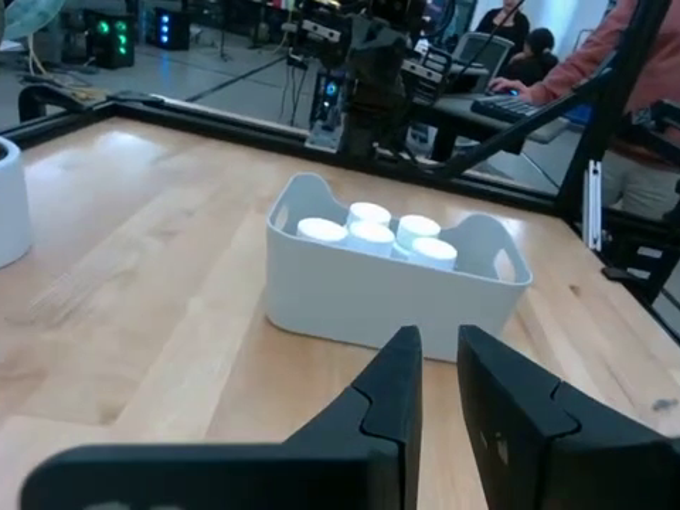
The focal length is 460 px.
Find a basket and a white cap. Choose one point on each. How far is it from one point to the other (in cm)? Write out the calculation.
Basket: at (347, 295), depth ≈ 32.5 cm
White cap: at (322, 231), depth ≈ 33.4 cm
Gap in the image plane ≈ 5.0 cm
Depth gap = 33.4 − 32.5 = 0.9 cm
Total distance = √(gap in the image plane² + depth gap²) = √(5.0² + 0.9²) = 5.1 cm
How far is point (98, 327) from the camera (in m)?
0.30
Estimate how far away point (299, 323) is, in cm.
33.8
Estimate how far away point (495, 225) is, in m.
0.43
